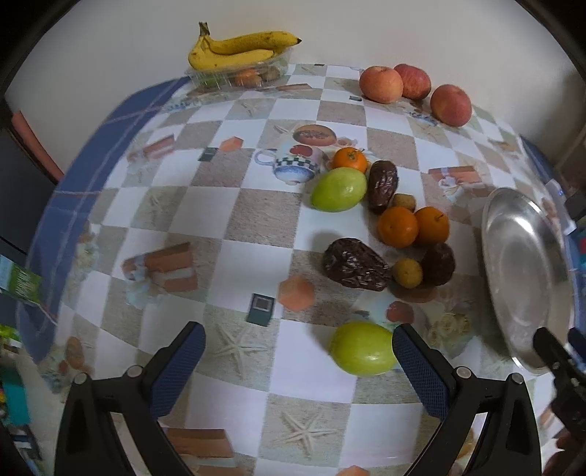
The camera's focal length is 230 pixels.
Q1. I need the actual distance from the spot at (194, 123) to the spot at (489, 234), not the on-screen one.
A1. 40.7 centimeters

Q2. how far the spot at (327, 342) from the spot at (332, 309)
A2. 2.6 centimeters

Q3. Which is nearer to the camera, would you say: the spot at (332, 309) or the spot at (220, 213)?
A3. the spot at (332, 309)

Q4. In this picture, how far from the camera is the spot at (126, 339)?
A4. 16.5 centimeters

